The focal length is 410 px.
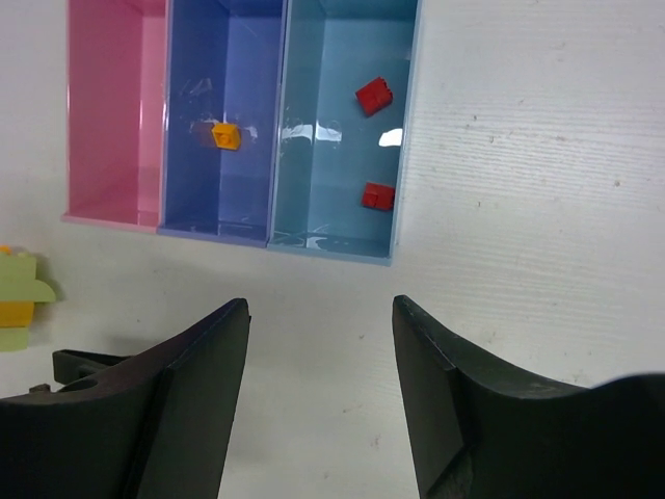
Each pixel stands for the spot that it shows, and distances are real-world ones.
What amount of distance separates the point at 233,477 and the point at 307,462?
0.235ft

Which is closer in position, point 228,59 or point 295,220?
point 295,220

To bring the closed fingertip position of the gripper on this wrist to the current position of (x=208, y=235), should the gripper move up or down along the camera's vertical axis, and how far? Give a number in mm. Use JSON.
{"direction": "up", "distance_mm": 30}

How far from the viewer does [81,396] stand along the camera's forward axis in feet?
0.209

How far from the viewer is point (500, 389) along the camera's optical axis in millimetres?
65

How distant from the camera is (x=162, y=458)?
0.075 metres

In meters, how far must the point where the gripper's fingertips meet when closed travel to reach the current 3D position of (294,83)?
0.158

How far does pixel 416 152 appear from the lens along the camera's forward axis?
291 millimetres

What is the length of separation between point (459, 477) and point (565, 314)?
25.1cm

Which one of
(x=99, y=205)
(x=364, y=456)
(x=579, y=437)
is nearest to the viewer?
(x=579, y=437)

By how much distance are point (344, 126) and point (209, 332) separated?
0.730ft

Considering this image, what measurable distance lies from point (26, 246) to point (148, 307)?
0.443 feet

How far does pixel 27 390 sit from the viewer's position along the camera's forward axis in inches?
15.51

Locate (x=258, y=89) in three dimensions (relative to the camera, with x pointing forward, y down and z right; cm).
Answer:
(30.7, -12.2, -5.7)

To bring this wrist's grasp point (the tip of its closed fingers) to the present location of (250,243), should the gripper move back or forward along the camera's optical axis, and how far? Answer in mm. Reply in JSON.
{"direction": "forward", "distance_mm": 95}

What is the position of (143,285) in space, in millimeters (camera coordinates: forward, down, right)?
(351, 28, -164)

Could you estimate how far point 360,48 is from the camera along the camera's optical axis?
287mm

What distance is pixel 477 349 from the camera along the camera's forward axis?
0.094 metres

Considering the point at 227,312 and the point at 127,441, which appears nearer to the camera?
the point at 127,441

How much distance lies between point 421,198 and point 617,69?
14.6cm

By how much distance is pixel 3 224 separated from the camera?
1.234 ft

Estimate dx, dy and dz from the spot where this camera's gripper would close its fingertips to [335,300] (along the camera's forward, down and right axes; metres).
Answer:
(0.167, 0.018, 0.006)

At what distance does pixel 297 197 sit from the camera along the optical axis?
28.1 cm

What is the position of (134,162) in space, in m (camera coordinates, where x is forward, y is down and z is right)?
(0.331, -0.073, -0.162)

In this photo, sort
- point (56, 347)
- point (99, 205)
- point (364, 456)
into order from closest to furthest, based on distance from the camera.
point (99, 205) → point (364, 456) → point (56, 347)

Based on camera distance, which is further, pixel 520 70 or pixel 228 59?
pixel 228 59

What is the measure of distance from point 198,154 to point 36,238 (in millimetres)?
201
